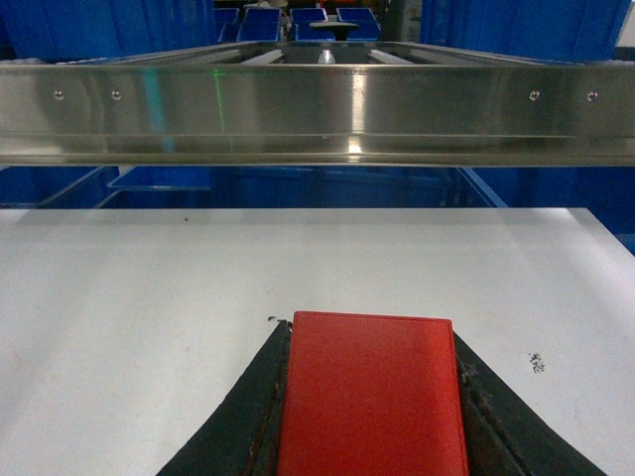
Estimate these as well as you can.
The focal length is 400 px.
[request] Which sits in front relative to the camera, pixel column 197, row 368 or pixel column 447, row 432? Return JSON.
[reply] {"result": "pixel column 447, row 432"}
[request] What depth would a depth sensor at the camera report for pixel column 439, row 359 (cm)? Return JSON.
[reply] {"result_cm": 8.0}
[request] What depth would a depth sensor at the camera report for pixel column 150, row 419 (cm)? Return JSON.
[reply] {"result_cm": 28.5}
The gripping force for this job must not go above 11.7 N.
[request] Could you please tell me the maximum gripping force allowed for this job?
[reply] The maximum gripping force allowed is 11.7 N.
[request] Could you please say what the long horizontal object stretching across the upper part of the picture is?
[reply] It is a shiny metal beam.
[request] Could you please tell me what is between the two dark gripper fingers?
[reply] A red block-like object is between the two dark gripper fingers.
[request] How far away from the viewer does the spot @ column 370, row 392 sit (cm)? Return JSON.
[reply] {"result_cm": 7.5}
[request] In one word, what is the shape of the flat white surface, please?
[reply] Rectangular
